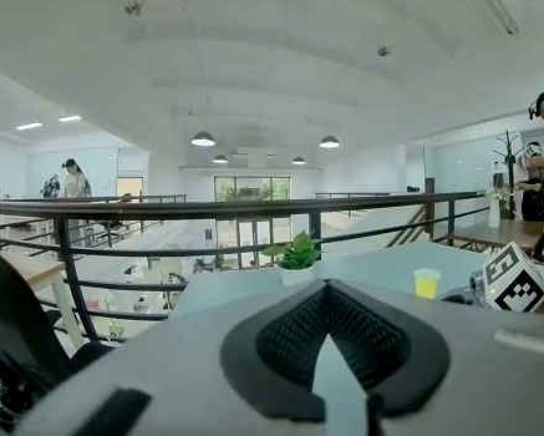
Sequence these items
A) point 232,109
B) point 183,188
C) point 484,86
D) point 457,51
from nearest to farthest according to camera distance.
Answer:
point 484,86, point 457,51, point 232,109, point 183,188

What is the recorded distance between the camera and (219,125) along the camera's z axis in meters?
5.534

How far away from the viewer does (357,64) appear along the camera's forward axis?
2727mm

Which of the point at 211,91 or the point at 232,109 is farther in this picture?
the point at 232,109

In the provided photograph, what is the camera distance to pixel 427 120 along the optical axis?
2543 mm

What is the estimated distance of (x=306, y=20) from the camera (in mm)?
1910

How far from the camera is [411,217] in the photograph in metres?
2.897

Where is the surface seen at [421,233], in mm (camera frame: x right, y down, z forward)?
(2827, 403, 2912)

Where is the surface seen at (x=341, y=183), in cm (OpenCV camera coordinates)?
(230.0, -112.7, 588.8)

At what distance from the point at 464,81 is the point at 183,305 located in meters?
4.338

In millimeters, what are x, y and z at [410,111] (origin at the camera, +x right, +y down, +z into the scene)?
(2901, -2292, 2910)

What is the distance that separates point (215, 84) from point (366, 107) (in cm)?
409.1

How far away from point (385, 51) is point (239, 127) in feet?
16.300

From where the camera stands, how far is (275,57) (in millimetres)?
2883

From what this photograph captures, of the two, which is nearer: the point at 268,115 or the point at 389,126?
the point at 389,126

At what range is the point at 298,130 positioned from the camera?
6053 millimetres

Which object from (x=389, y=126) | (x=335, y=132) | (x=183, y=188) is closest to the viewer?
(x=389, y=126)

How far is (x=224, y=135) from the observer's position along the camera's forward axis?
6.160 meters

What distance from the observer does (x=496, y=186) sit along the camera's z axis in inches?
60.04

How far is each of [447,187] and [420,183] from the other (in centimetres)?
78.4

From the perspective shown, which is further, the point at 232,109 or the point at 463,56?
the point at 232,109

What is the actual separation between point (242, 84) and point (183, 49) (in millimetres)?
1576

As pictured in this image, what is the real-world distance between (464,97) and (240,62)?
4.313 meters
